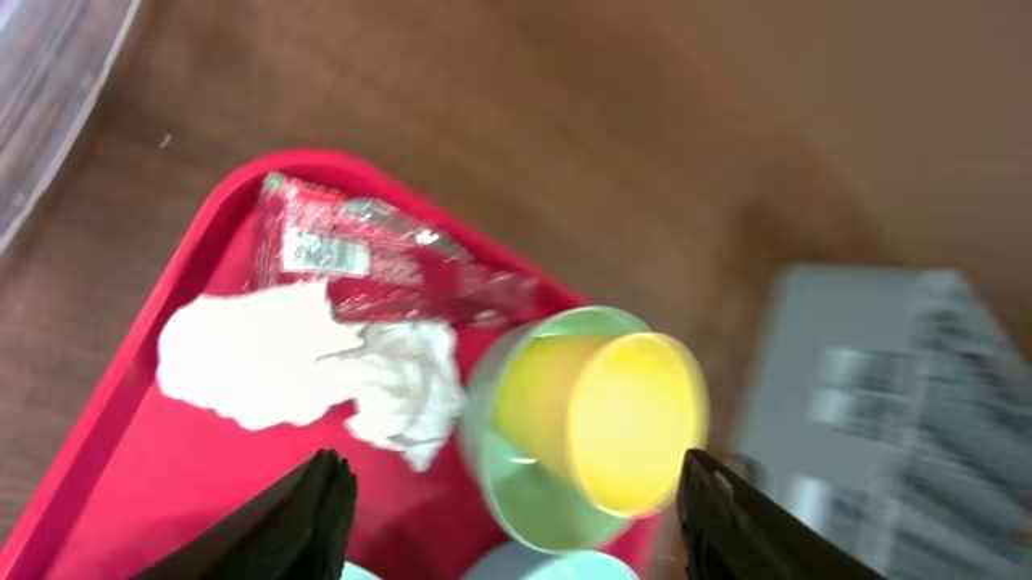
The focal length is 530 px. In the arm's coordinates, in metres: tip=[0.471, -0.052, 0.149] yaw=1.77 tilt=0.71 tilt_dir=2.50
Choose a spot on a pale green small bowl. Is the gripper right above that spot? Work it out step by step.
Pale green small bowl: at (550, 517)
Spot straight below the gripper: (335, 376)
Offset right in the picture ≈ 0.099 m
Offset up in the picture ≈ -0.075 m
Picture right, in the arm's axes = (cos(yaw), sin(yaw)) = (cos(1.77), sin(1.77)) = (-0.198, 0.980)
Picture up, in the arm's axes = (-sin(yaw), cos(yaw)) = (-0.980, -0.198)
Move = offset right × picture right + offset up × picture up = 0.099 × (-0.198, 0.980) + (-0.075) × (-0.980, -0.198) = (0.054, 0.112) m
Goal = tip + move = (0.471, -0.052) + (0.054, 0.112) = (0.525, 0.060) m
Length of the move = √(0.054² + 0.112²) = 0.124 m
Lined up (within 0.02 m)? 0.124 ≥ 0.02, so no
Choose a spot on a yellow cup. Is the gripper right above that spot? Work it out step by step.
Yellow cup: at (603, 403)
Spot straight below the gripper: (335, 376)
Offset right in the picture ≈ 0.100 m
Offset up in the picture ≈ -0.014 m
Picture right, in the arm's axes = (cos(yaw), sin(yaw)) = (cos(1.77), sin(1.77)) = (-0.198, 0.980)
Picture up, in the arm's axes = (-sin(yaw), cos(yaw)) = (-0.980, -0.198)
Move = offset right × picture right + offset up × picture up = 0.100 × (-0.198, 0.980) + (-0.014) × (-0.980, -0.198) = (-0.006, 0.101) m
Goal = tip + move = (0.471, -0.052) + (-0.006, 0.101) = (0.465, 0.049) m
Length of the move = √((-0.006)² + 0.101²) = 0.101 m
Lined up (within 0.02 m)? 0.101 ≥ 0.02, so no
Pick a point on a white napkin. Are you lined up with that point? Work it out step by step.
White napkin: at (263, 363)
Spot straight below the gripper: (335, 376)
Offset right in the picture ≈ -0.025 m
Offset up in the picture ≈ 0.006 m
Picture right, in the arm's axes = (cos(yaw), sin(yaw)) = (cos(1.77), sin(1.77)) = (-0.198, 0.980)
Picture up, in the arm's axes = (-sin(yaw), cos(yaw)) = (-0.980, -0.198)
Move = offset right × picture right + offset up × picture up = -0.025 × (-0.198, 0.980) + 0.006 × (-0.980, -0.198) = (-0.001, -0.026) m
Goal = tip + move = (0.471, -0.052) + (-0.001, -0.026) = (0.470, -0.078) m
Length of the move = √((-0.001)² + (-0.026)²) = 0.026 m
Lined up (within 0.02 m)? 0.026 ≥ 0.02, so no
